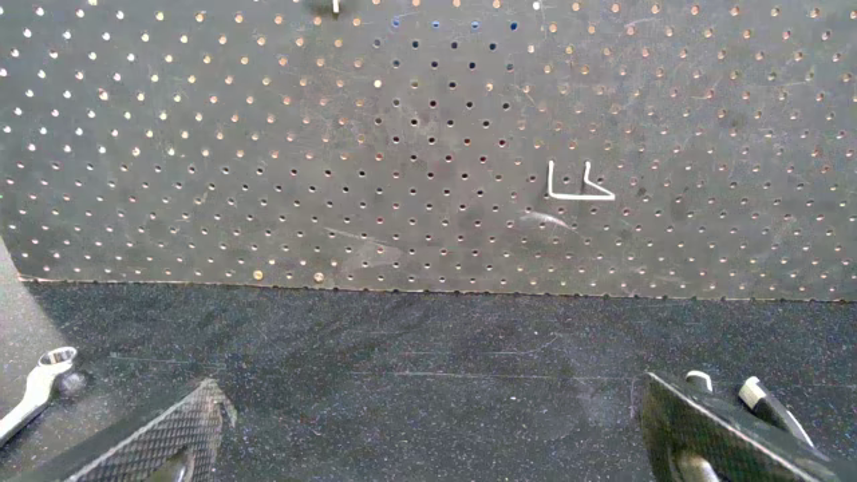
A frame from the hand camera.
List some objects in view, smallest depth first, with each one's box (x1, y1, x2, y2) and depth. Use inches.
silver wrench: [0, 347, 78, 447], 10.9 in
black metal pegboard: [0, 0, 857, 299], 12.5 in

